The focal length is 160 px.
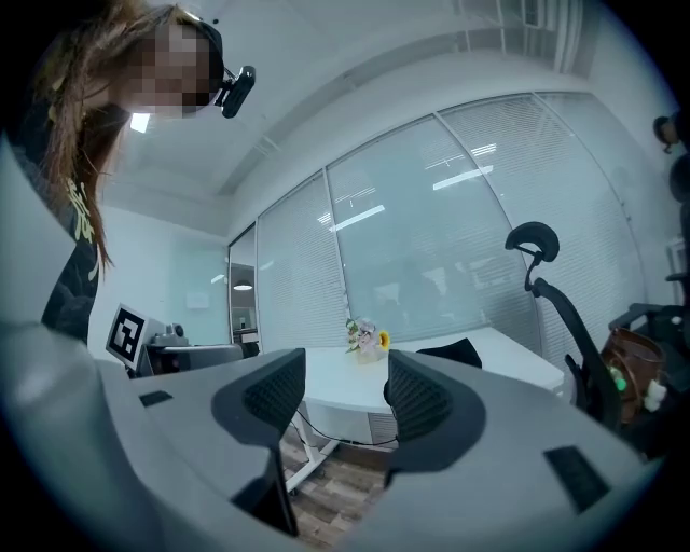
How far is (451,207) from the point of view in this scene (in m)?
0.839

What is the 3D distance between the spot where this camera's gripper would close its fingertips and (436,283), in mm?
903

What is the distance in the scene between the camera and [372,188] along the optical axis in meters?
1.130

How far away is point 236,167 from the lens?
211.2 centimetres

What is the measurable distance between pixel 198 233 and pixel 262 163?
4.913ft

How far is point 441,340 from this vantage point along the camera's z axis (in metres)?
0.725

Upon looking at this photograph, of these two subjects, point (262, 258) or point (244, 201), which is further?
point (244, 201)

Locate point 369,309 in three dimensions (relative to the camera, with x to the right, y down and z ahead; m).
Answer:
(0.157, 0.253, 1.019)

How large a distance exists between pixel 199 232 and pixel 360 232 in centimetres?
255.9

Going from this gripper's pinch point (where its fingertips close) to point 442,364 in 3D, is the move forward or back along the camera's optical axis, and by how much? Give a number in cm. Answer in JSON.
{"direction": "back", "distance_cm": 4.2}

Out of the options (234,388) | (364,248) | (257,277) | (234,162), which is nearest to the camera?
(234,388)

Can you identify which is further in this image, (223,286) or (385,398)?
(223,286)

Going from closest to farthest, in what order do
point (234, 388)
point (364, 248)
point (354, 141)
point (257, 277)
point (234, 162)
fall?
point (234, 388) → point (364, 248) → point (354, 141) → point (257, 277) → point (234, 162)

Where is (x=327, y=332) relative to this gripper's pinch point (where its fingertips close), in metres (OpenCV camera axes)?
(-0.122, 0.400, 1.033)

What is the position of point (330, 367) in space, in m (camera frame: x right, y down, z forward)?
(-0.065, 0.437, 0.669)

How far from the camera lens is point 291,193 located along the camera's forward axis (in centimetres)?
163.1

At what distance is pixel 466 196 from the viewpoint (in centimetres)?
79.6

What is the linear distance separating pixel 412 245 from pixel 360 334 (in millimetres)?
619

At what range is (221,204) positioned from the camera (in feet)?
8.005

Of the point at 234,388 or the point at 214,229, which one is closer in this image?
the point at 234,388

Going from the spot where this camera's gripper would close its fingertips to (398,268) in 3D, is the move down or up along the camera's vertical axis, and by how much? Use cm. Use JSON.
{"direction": "up", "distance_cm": 6.4}

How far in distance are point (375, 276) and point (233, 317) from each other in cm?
219.6

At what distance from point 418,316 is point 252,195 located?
8.500 ft

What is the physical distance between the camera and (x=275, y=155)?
1984mm

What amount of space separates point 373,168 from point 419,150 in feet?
1.249

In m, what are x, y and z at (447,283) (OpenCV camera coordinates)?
(0.572, 0.068, 0.811)

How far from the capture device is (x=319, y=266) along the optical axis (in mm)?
1264
